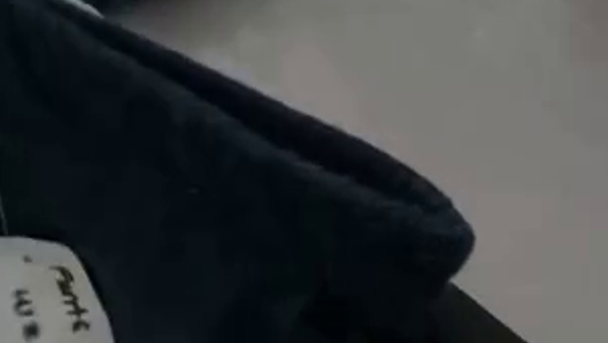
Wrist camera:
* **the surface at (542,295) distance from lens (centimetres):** 39.8
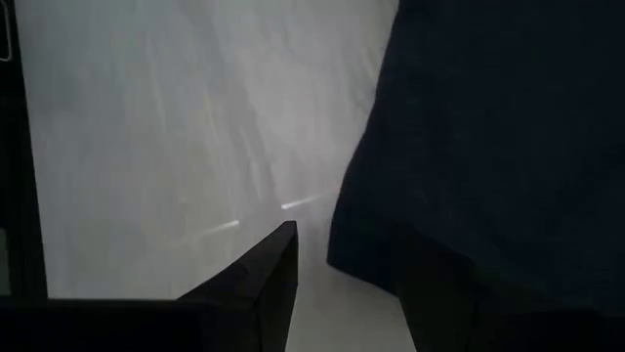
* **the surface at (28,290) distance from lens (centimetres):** 13.9
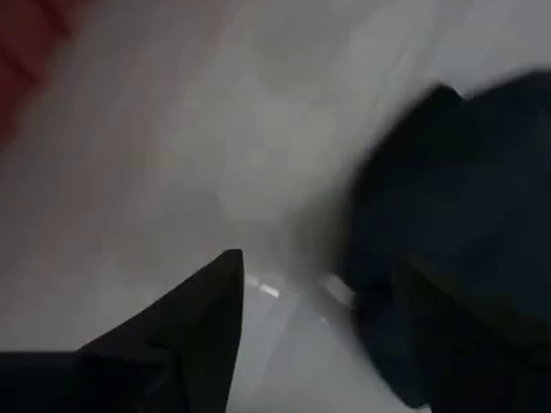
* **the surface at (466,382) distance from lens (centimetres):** 7.3
